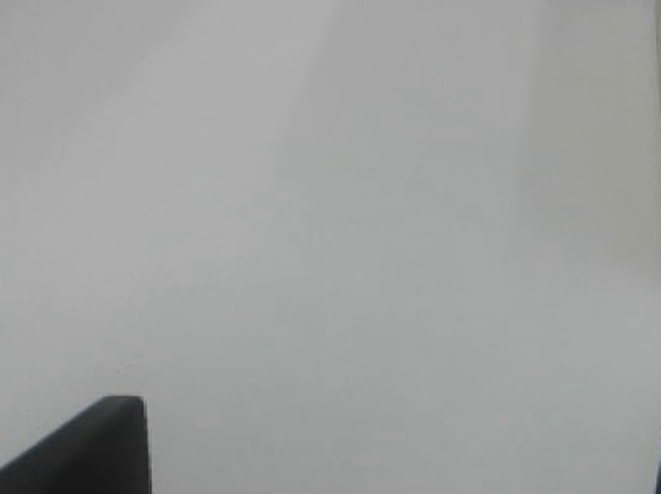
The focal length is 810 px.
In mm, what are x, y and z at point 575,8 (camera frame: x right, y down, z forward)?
(176, -172, 576)

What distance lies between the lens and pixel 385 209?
464mm

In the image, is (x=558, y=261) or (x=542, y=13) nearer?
(x=558, y=261)

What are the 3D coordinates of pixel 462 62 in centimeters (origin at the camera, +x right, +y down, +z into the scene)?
(8.9, -12.4, 54.4)

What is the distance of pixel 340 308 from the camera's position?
42.2 cm

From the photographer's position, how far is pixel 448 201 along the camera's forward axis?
0.465 metres

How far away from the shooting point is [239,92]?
53.6 centimetres

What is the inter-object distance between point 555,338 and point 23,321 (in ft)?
0.880

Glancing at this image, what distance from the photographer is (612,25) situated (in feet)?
1.841

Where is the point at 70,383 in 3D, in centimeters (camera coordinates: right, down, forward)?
(-12.3, 6.5, 40.5)

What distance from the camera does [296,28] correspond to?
576 mm

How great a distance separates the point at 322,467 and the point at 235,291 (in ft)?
0.361

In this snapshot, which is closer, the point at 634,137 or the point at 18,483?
the point at 18,483

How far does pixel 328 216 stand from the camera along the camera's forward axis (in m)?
0.464

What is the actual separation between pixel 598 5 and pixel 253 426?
1.296 feet

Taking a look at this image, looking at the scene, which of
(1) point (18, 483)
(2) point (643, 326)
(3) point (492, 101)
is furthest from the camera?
(3) point (492, 101)

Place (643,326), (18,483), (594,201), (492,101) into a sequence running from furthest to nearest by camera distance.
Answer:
1. (492,101)
2. (594,201)
3. (643,326)
4. (18,483)

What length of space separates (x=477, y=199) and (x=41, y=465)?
39.0 centimetres

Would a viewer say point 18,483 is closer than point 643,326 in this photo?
Yes

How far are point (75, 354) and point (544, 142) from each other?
0.290m

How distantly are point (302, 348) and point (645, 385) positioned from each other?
0.168m

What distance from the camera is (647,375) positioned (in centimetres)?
38.5

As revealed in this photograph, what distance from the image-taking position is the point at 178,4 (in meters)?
0.600
